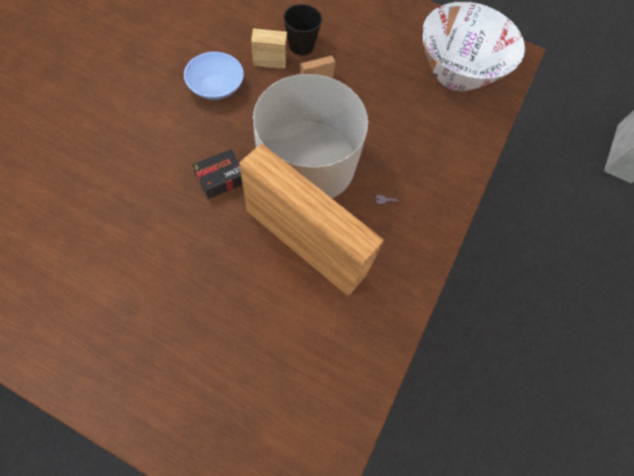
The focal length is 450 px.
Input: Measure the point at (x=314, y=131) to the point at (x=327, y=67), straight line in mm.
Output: 149 millimeters.
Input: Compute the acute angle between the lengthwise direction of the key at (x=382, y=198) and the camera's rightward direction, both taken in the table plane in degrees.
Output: 1°.
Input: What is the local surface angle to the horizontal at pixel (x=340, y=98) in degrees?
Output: 89°.
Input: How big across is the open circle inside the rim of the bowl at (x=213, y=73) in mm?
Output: 116 millimeters.
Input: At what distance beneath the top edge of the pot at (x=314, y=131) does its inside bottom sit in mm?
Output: 131 millimeters.
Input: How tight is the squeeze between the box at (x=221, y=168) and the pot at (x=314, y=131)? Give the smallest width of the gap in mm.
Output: 31 millimeters.
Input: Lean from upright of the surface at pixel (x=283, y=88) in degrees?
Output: 0°.
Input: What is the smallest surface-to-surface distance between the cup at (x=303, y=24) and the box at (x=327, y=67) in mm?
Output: 54 millimeters.
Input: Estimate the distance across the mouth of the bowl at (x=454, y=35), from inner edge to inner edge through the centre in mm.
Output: 212 millimeters.
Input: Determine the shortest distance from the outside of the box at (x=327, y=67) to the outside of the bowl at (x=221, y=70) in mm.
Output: 122 millimeters.
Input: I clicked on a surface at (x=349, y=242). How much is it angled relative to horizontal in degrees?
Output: 1°.
